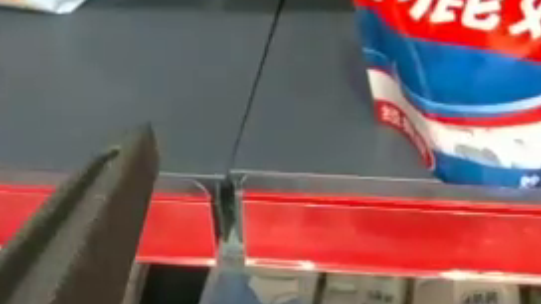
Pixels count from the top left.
Q1. How far from the camera would you say pixel (x=114, y=24) is (millimetres)?
A1. 429

Q2. Length of the straight line joining pixel (x=114, y=24) and pixel (x=22, y=287) (millimetres)?
A2. 357

Q3. Between pixel (x=239, y=293) and pixel (x=341, y=80), which is at greater depth?
A3. pixel (x=239, y=293)

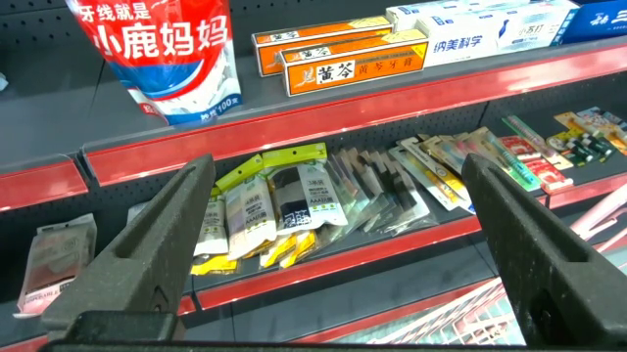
Q4. How far from the camera would you say pixel (x=327, y=286) is (millimetres)?
A4. 1005

Q5. Length of the straight line joining pixel (x=332, y=286) and pixel (x=287, y=330) (millimetres)?
A5. 184

Q6. Between pixel (x=287, y=330) and pixel (x=219, y=41), which is at greater depth?
A6. pixel (x=287, y=330)

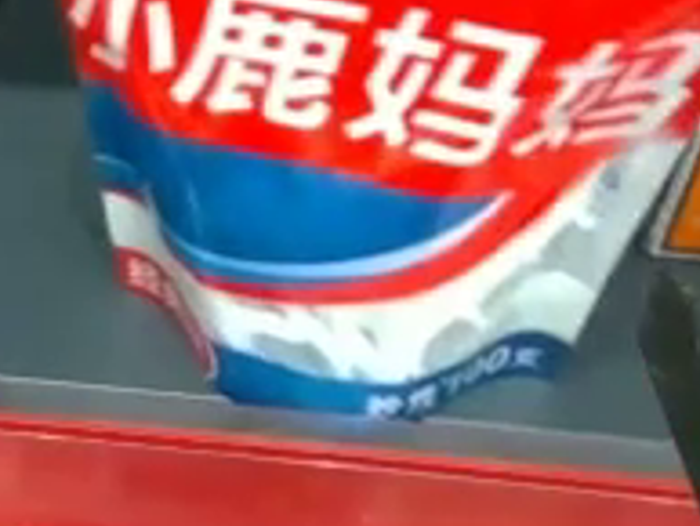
Q7. How far from the camera would you say pixel (x=183, y=27) is (millimetres)?
A7. 255

Q8. Length of the straight line joining pixel (x=77, y=466) and pixel (x=542, y=513) (millimetres)?
A8. 116

Q9. Between pixel (x=67, y=99) and pixel (x=335, y=313), which is at greater depth?
A9. pixel (x=67, y=99)

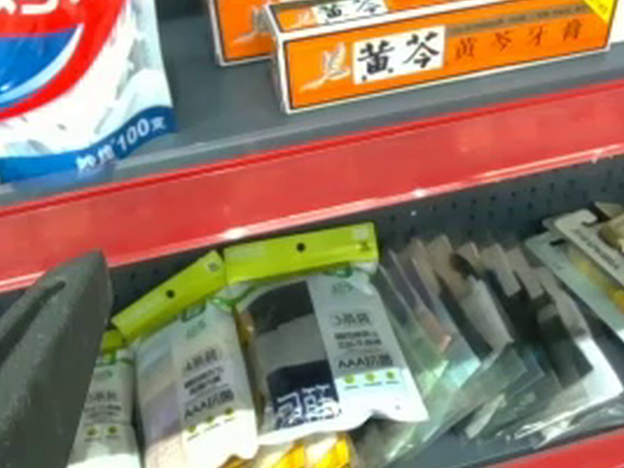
Q10. How far from the camera would you say pixel (x=47, y=52) is (millimetres)?
A10. 335

Q11. Length of the straight line joining pixel (x=548, y=202) and pixel (x=47, y=52) (millimetres)?
A11. 675

Q12. Between pixel (x=239, y=225) and pixel (x=433, y=265), which is at greater depth?
A12. pixel (x=433, y=265)

